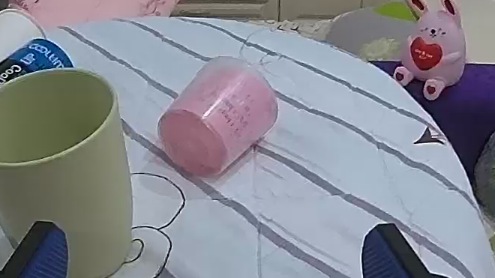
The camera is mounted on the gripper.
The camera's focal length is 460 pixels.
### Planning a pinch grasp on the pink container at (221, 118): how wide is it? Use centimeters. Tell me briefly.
The real width of the pink container at (221, 118) is roughly 6.0 cm.

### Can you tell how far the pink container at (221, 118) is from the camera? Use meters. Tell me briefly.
The range from the camera to the pink container at (221, 118) is 0.299 m.

